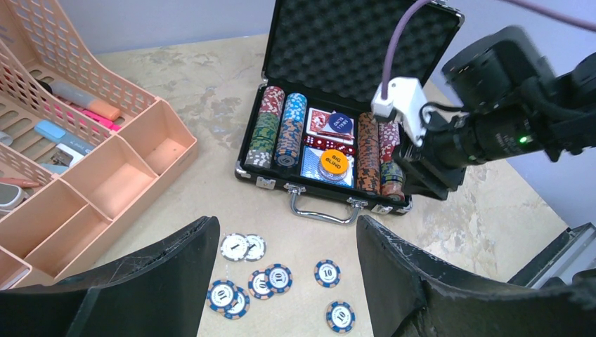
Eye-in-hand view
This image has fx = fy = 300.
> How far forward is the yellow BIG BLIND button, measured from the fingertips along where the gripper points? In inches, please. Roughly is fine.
11 in
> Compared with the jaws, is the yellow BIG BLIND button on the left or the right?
right
